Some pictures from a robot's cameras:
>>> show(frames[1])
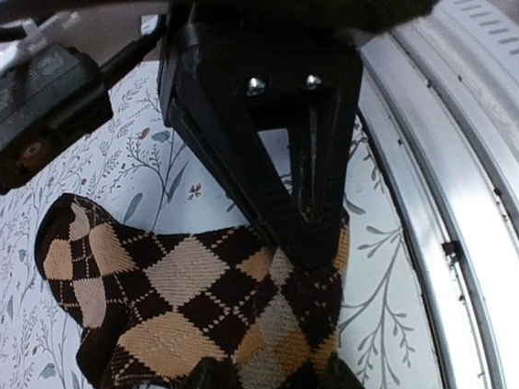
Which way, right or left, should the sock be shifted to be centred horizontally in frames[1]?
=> Right.
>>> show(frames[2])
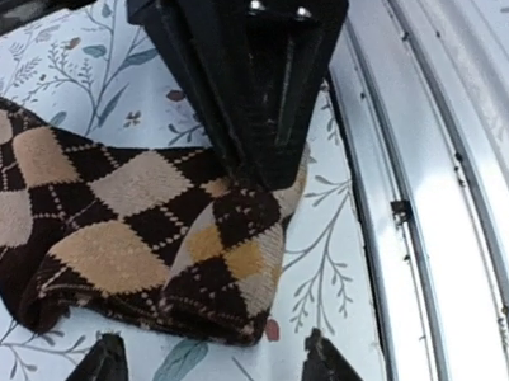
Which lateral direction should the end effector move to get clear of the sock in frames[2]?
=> Right.
